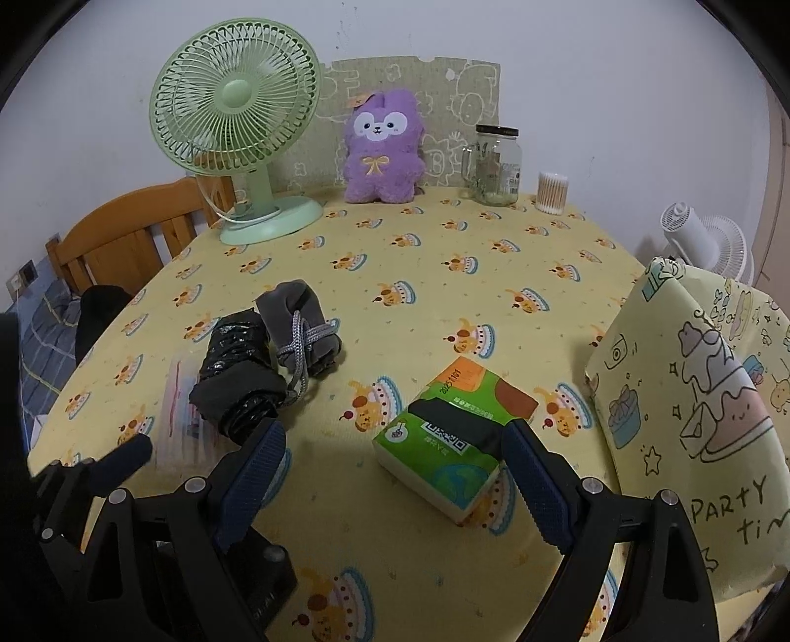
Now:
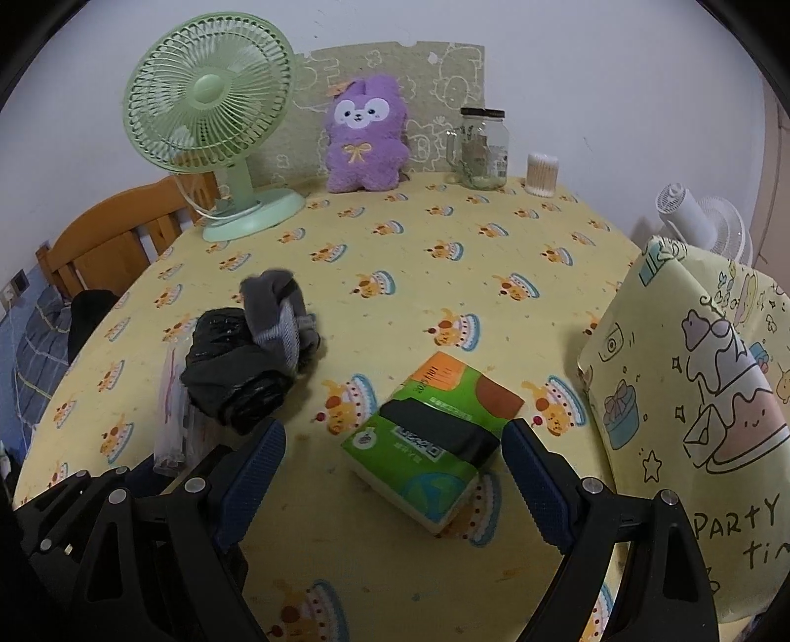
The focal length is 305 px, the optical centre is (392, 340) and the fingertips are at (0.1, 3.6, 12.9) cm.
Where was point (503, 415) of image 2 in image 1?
[520, 415]
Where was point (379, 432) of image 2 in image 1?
[410, 427]
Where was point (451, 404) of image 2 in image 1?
[473, 404]
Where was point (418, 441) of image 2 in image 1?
[445, 436]
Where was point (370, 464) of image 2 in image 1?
[402, 456]
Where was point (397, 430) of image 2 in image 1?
[426, 425]
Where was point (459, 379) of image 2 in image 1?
[480, 381]
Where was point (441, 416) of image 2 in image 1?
[465, 414]
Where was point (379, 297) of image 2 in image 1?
[400, 306]
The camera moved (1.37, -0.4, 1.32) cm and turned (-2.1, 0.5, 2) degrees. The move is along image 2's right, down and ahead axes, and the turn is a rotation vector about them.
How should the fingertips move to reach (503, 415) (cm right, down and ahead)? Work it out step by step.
Same point in image 1: (520, 415)
Lens distortion: too large to triangulate
Estimated depth: about 12.8 cm
Right of the camera: about 5.0 cm
Down from the camera: about 3.4 cm
From the fingertips = (right, down, depth) - fingertips = (5.0, 3.4, 12.8) - (0.1, 3.6, 12.9) = (4.9, -0.2, -0.1) cm
Between the fingers? maybe
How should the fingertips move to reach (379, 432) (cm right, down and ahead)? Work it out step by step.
Same point in image 1: (410, 427)
Lens distortion: small
With the camera's turn undone = (410, 427) rotated by (2.1, -0.5, -2) degrees = (410, 414)
Shift in x = 410 - 379 = 31 px
Pixels from centre = 410 - 392 = 18 px
Depth = (focal length * move right - pixels from centre * move ahead) / shift = (305 * 1.37 - 18 * 1.32) / 31 = (417.85 - 23.76) / 31 = 394.09 / 31 = 12.7 cm
Right of the camera: about -0.6 cm
Down from the camera: about 4.0 cm
From the fingertips = (right, down, depth) - fingertips = (-0.6, 4.0, 12.7) - (0.1, 3.6, 12.9) = (-0.7, 0.4, -0.2) cm
Between the fingers? yes
